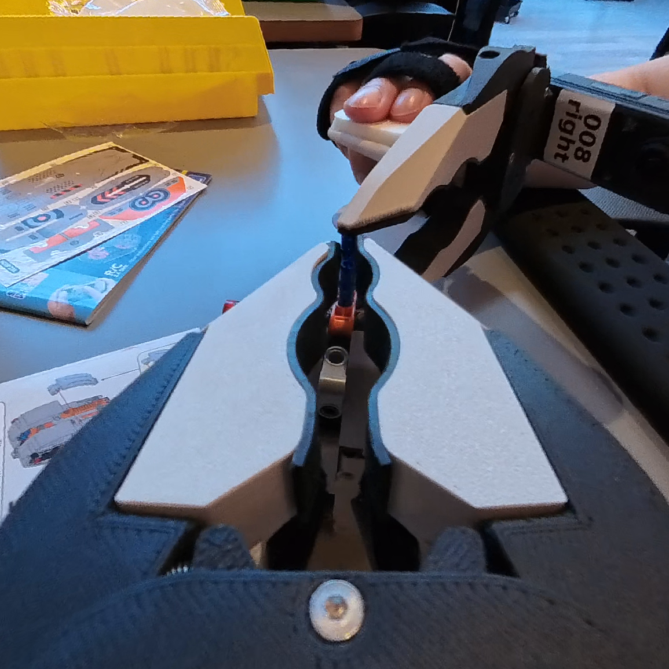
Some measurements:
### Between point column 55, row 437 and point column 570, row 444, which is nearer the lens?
point column 570, row 444

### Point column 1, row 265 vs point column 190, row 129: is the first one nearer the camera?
Yes.

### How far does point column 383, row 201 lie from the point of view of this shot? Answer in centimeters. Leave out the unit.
14.6

